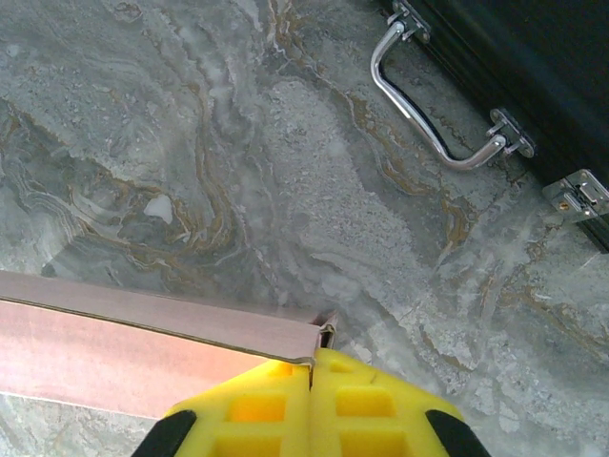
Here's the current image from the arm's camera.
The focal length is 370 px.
how far away is the surface at [458, 44] from the camera in this shot
Give it in centimetres. Round it. Somewhere near 21 centimetres.
What distance separates the surface at [35, 404] from the camera (centimetres)? Round it. Around 24 centimetres.
camera to the surface at [333, 218] distance pls
Give it in centimetres. Round it. 25 centimetres from the camera.
